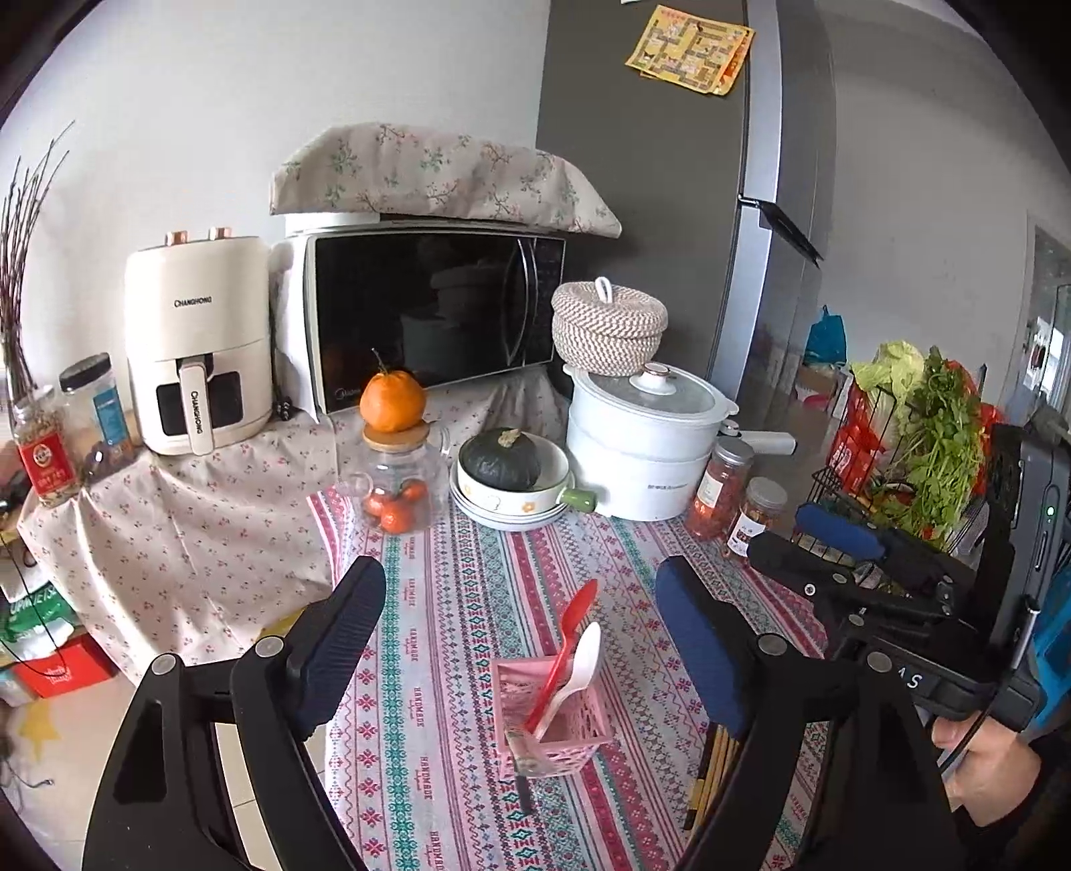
Query: Which one would leave less free room on a small plate if set down on it, the dark green squash or the white pot located at column 641, row 433?
A: the white pot
B: the dark green squash
Result: A
Query: If both sat the same distance from one lamp, which of the dark green squash or the white pot located at column 641, row 433 would cast the larger shadow?
A: the white pot
B: the dark green squash
Result: A
